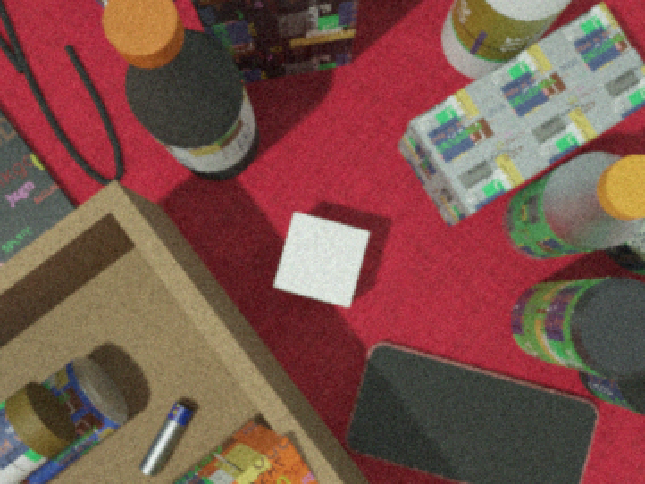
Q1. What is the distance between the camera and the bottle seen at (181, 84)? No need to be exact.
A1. I'd say 0.36 m.

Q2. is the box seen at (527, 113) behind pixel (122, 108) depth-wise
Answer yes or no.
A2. no

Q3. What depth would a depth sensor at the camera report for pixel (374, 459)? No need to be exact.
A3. Looks like 0.52 m.

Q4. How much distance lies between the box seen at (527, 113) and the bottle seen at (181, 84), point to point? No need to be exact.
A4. Just about 0.22 m.

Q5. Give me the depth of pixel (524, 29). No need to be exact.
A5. The depth is 0.44 m.

